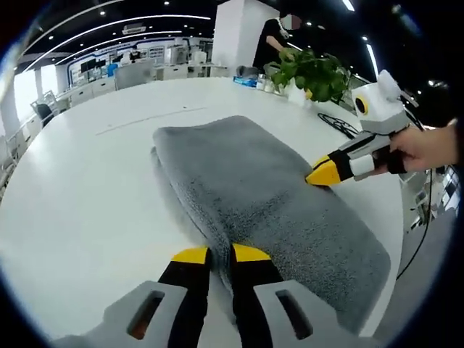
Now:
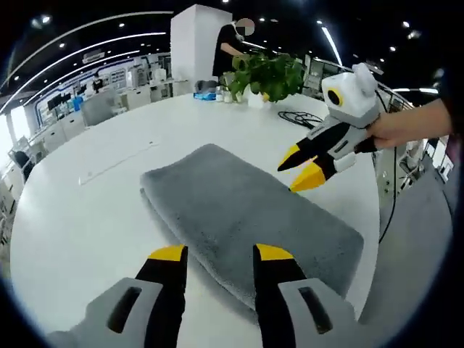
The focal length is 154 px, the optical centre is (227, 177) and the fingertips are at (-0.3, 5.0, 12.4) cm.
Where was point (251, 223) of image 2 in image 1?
[278, 213]
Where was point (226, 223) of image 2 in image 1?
[248, 204]
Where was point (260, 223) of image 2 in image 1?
[289, 215]
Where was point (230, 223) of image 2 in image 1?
[252, 206]
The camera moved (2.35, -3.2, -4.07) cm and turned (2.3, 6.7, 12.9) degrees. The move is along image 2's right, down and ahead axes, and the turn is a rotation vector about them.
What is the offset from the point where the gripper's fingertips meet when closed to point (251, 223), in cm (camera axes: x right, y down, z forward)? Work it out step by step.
In image 1: (278, 213)
Lens distortion: too large to triangulate
Depth ≈ 19.4 cm
Right of the camera ≈ 3.2 cm
Down from the camera ≈ 6.1 cm
From the fingertips = (right, down, depth) - fingertips = (3.2, 6.1, 19.4) - (-0.3, 5.0, 12.4) = (3.5, 1.1, 7.0) cm
If I closed now, would that point be between the fingertips? no
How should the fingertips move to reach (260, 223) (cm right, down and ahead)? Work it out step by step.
In image 1: (289, 215)
Lens distortion: too large to triangulate
Depth ≈ 19.5 cm
Right of the camera ≈ 4.5 cm
Down from the camera ≈ 6.2 cm
From the fingertips = (right, down, depth) - fingertips = (4.5, 6.2, 19.5) - (-0.3, 5.0, 12.4) = (4.8, 1.2, 7.1) cm
If I closed now, would that point be between the fingertips? no
